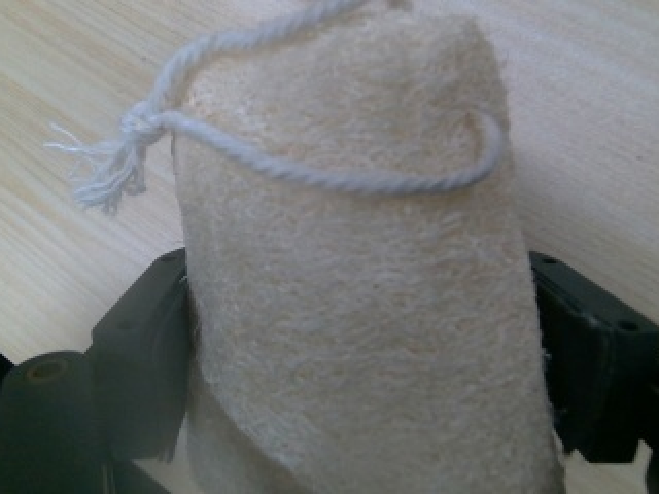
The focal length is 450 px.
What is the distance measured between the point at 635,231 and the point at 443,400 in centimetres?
8.4

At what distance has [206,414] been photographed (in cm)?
7.4

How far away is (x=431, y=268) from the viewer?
6.4 cm

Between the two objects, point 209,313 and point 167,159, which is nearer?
point 209,313

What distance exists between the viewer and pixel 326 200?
0.06 m

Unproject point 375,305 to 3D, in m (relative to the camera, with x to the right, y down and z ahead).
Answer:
(0.006, 0.008, 0.064)

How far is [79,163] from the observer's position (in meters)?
0.16

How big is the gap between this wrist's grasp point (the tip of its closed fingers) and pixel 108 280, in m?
0.10

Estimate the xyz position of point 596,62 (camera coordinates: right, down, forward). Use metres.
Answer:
(0.065, -0.045, 0.112)

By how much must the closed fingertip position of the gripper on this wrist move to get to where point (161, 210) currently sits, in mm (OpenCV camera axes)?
(-62, -19, 38)

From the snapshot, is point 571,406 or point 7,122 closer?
point 571,406

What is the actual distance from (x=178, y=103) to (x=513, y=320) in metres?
0.06

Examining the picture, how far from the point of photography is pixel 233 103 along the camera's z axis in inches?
2.64

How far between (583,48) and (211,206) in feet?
0.33

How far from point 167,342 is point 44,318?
136 mm

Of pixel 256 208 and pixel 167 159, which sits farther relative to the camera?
pixel 167 159

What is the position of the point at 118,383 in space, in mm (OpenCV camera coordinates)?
(-32, 21, 66)

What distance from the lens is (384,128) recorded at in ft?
0.21

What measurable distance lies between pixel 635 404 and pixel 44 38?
193 mm

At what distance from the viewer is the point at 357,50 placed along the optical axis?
64mm

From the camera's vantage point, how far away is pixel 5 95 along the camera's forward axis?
0.523ft

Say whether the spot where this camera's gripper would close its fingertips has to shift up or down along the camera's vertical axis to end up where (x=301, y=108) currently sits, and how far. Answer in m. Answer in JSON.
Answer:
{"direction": "up", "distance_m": 0.027}

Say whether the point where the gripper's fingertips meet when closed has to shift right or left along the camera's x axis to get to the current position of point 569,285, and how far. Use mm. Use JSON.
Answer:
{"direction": "right", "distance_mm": 38}

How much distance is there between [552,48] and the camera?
11.4cm

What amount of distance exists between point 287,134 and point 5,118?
154 mm
